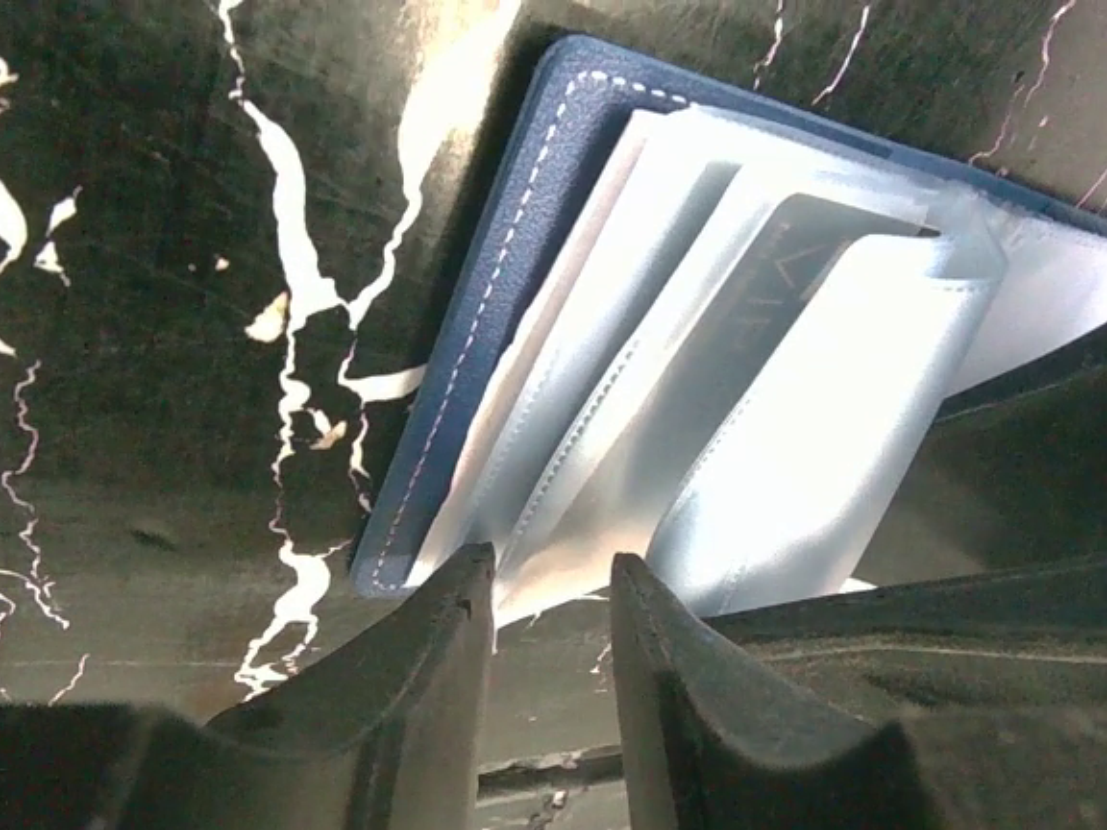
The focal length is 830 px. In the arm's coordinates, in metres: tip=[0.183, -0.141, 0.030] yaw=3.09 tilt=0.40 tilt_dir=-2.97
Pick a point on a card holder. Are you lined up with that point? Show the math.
Card holder: at (477, 356)
Where the gripper would land: (530, 533)
Error right in the picture ≈ -0.005 m
Error up in the picture ≈ 0.040 m
Picture right, in the arm's axes = (cos(yaw), sin(yaw)) = (cos(3.09), sin(3.09)) = (-0.999, 0.052)
Picture up, in the arm's axes = (-sin(yaw), cos(yaw)) = (-0.052, -0.999)
Move = error right × picture right + error up × picture up = -0.005 × (-0.999, 0.052) + 0.040 × (-0.052, -0.999) = (0.003, -0.040) m
Target = tip + move = (0.183, -0.141) + (0.003, -0.040) = (0.186, -0.181) m
Length of the move = √(0.003² + (-0.040)²) = 0.040 m
Lined up (within 0.02 m)? 0.040 ≥ 0.02, so no
